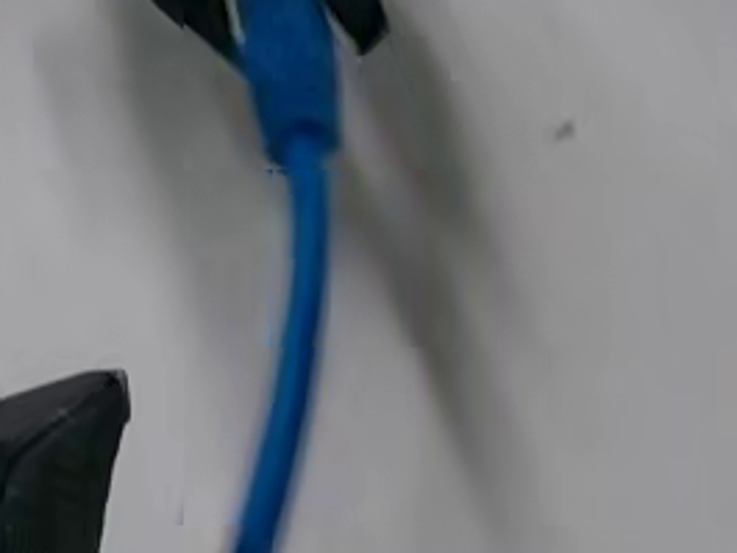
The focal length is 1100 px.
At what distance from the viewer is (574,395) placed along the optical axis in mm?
197

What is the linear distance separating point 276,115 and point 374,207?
75mm

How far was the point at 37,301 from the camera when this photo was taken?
216mm

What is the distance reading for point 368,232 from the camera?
219mm

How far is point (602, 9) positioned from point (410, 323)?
0.287ft

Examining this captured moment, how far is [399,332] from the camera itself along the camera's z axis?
207 mm

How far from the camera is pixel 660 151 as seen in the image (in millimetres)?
222

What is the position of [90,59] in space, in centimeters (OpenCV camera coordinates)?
(-6.1, -4.8, 24.2)

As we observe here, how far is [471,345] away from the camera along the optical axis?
0.204 metres

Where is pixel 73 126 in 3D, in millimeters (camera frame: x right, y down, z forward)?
(-63, -32, 235)

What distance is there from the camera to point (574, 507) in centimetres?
18.6

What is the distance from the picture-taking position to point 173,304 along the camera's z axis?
211mm

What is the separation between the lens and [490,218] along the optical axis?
218 mm

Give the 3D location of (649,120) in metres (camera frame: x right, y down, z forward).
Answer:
(0.057, -0.032, 0.225)
